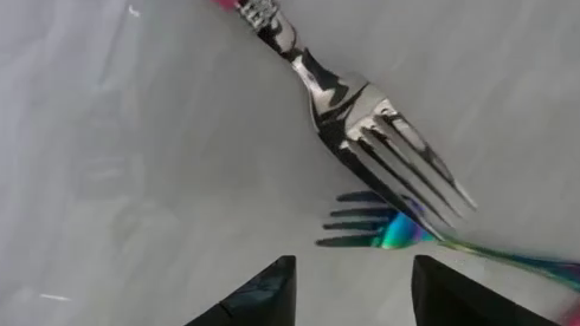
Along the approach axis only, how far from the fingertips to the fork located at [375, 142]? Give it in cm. 4.0 cm
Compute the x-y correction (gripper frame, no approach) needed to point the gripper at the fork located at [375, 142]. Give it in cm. Right 1.1 cm; up 3.2 cm
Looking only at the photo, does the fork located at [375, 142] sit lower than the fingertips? No
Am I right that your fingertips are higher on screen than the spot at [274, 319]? Yes
